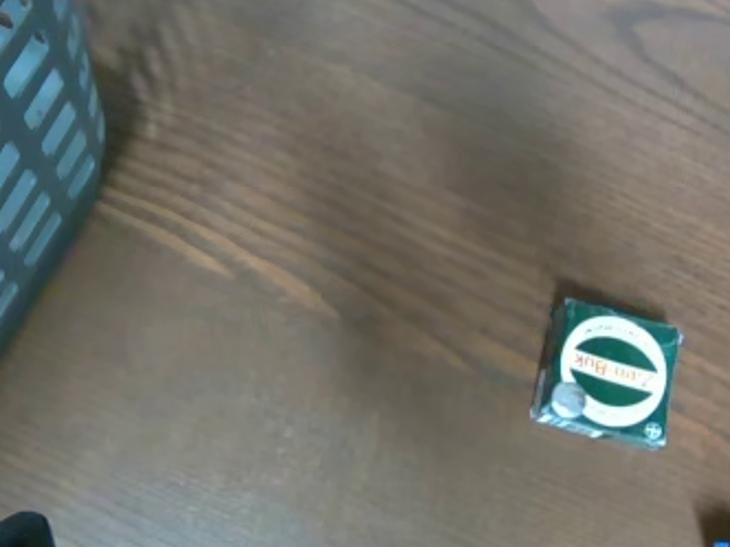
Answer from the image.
<question>Compared with the surface at (x=47, y=135), is the surface at (x=700, y=352) closer to the camera? (yes/no)</question>
<answer>no</answer>
<question>is the surface at (x=700, y=16) more distant from the lens than the surface at (x=460, y=225)
(yes/no)</question>
<answer>yes</answer>
<question>If I'm looking through this camera, how far away is the surface at (x=348, y=82) (inches)?</question>
<answer>16.7</answer>
<question>How far is the surface at (x=198, y=161) from me, looking through this camera (inches)?</question>
<answer>15.8</answer>
<question>Where along the depth axis is the surface at (x=607, y=374), counting from the camera (inches)?</question>
<answer>13.7</answer>
